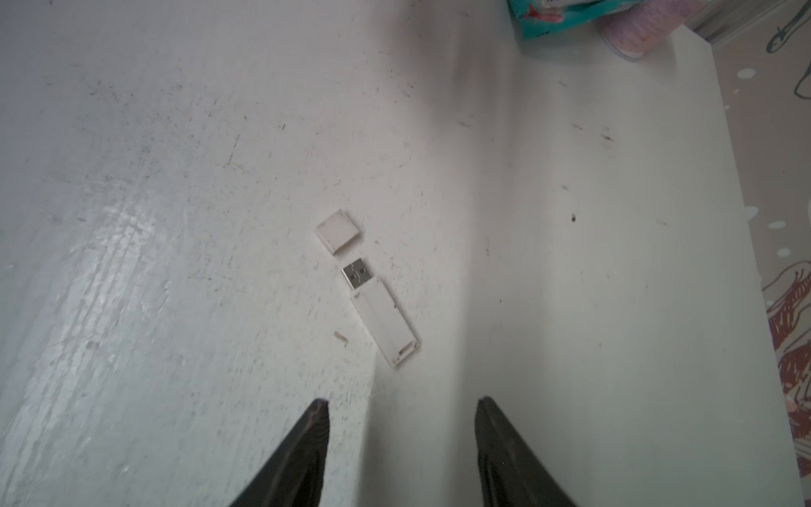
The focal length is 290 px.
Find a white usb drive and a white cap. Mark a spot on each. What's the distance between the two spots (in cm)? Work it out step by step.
White usb drive: at (384, 321), depth: about 14.7 cm
White cap: at (338, 231), depth: about 14.9 cm
Difference in the image plane: about 4.9 cm
Depth difference = 14.9 - 14.7 = 0.2 cm
Distance = sqrt(difference in the image plane^2 + depth difference^2) = sqrt(4.9^2 + 0.2^2) = 4.9 cm
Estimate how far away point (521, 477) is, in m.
0.063
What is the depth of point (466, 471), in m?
0.152
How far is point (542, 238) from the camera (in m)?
0.207
